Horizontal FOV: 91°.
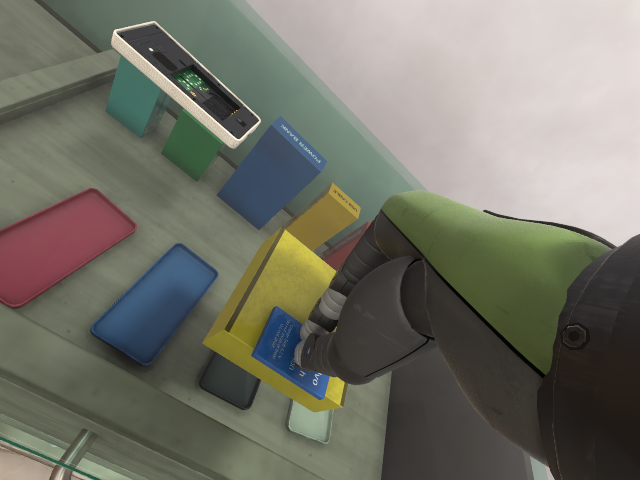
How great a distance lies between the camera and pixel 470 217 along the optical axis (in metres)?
0.088

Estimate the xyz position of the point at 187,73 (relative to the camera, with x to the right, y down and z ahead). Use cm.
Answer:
(-11.9, -14.9, 28.2)

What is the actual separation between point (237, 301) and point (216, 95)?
0.207 meters

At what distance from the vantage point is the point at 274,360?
0.173 meters

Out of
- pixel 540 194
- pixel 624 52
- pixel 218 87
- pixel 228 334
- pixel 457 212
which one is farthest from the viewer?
pixel 540 194

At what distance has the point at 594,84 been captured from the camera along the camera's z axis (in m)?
0.429

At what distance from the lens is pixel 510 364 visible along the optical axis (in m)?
0.055

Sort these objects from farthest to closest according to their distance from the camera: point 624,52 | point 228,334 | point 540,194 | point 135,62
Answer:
point 540,194
point 624,52
point 135,62
point 228,334

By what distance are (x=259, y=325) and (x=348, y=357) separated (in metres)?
0.087

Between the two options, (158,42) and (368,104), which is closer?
(158,42)

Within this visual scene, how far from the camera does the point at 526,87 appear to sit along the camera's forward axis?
451 millimetres

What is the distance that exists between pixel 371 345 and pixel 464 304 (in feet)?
0.129

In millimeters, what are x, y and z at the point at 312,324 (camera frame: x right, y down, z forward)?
(-4, 46, 172)

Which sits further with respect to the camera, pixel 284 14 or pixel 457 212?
pixel 284 14

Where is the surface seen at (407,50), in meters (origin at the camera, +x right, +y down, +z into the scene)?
(0.128, -0.277, 0.459)

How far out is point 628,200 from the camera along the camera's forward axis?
51.4 cm

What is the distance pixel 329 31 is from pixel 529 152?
1.203 ft

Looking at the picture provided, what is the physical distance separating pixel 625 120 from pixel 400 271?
1.873ft

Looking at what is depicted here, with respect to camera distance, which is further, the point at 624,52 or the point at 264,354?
the point at 624,52

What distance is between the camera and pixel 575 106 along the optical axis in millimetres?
450

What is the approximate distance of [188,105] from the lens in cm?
26.1

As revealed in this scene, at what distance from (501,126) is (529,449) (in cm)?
54.5

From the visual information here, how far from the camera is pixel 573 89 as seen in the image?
0.438m
